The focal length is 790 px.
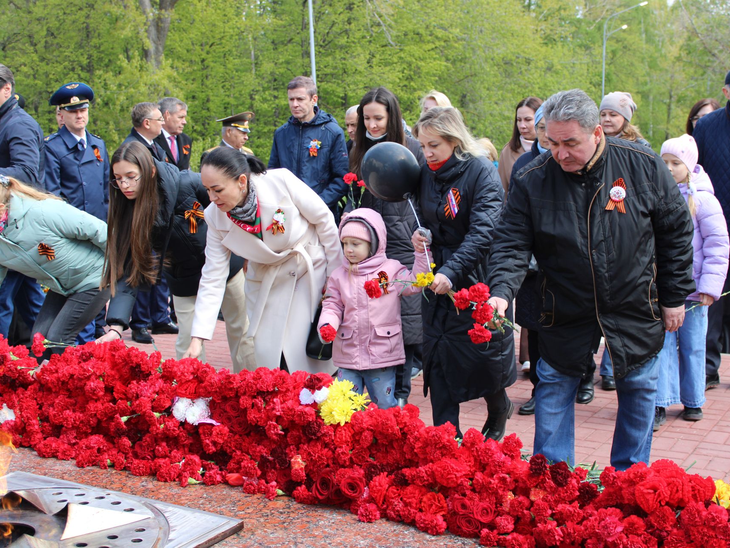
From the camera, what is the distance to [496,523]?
2.73m

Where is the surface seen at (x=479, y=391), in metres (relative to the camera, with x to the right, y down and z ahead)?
(0.57, 0.59, 3.94)

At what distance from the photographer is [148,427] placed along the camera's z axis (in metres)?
3.69

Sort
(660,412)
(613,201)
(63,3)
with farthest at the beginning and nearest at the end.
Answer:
(63,3)
(660,412)
(613,201)

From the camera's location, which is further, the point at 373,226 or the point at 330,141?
the point at 330,141

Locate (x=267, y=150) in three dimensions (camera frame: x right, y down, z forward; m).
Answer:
(-2.68, -3.36, 21.53)

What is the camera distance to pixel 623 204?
3079 millimetres

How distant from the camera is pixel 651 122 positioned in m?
40.1

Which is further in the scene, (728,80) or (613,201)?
(728,80)

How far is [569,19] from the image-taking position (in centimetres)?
3966

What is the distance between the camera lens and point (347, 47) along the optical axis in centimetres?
2181

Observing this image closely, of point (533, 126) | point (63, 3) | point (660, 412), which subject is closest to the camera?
point (660, 412)

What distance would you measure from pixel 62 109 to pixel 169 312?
233cm

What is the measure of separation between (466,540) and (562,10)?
38392 millimetres

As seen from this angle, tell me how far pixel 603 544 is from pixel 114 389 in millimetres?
2378

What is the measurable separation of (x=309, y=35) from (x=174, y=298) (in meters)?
17.7

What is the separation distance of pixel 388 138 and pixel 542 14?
33.3 meters

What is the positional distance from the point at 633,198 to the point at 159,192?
2791mm

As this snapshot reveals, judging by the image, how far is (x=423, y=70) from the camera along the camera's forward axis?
2269 centimetres

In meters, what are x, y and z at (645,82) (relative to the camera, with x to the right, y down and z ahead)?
(14.71, -10.03, 40.86)

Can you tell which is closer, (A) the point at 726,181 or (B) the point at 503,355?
(B) the point at 503,355

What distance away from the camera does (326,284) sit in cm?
456

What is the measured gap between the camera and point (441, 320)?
13.0 feet
